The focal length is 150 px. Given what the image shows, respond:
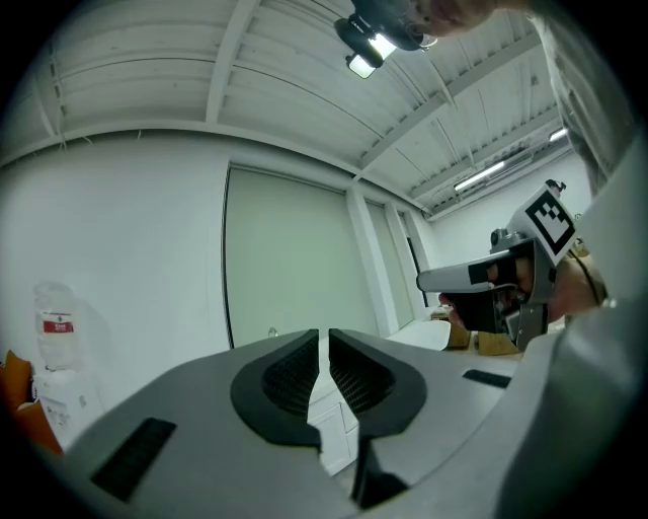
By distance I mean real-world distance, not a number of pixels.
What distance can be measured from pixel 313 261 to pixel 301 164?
110.2 cm

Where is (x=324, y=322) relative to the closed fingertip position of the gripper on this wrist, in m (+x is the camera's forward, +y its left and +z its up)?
(1.277, 0.006, -0.553)

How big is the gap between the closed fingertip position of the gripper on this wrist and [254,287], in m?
1.17

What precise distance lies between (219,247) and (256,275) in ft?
1.19

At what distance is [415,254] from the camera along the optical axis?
3.06 meters

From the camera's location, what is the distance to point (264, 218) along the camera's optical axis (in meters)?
1.34

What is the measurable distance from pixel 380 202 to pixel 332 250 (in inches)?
65.04

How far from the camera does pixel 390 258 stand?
237.8 cm

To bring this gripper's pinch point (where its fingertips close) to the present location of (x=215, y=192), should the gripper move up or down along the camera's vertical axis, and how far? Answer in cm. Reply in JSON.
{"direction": "up", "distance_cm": 57.4}

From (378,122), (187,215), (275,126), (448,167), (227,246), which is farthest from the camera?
(448,167)

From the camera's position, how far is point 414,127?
1286 mm

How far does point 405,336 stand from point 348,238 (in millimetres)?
1336

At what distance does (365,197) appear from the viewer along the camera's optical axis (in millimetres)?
2408

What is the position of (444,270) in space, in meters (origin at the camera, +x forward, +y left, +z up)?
(0.136, -0.126, -0.012)

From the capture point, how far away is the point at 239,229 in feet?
3.88

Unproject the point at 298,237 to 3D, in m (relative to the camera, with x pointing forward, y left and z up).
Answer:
(1.494, 0.258, 0.211)

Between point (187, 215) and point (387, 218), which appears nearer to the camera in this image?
point (187, 215)

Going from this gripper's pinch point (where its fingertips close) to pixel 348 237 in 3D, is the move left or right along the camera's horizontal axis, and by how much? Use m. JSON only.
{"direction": "right", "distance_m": 0.306}

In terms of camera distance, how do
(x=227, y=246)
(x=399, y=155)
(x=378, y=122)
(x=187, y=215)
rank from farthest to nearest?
(x=399, y=155)
(x=378, y=122)
(x=227, y=246)
(x=187, y=215)

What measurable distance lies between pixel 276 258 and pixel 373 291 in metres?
1.23

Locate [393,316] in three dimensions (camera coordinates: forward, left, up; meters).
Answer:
(1.763, -0.868, -0.728)

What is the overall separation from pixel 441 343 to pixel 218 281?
1.81m

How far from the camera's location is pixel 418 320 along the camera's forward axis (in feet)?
7.35

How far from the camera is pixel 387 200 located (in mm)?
2655

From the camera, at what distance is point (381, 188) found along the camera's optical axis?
256.1cm

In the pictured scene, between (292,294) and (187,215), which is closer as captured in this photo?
(187,215)

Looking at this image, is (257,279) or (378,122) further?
(378,122)
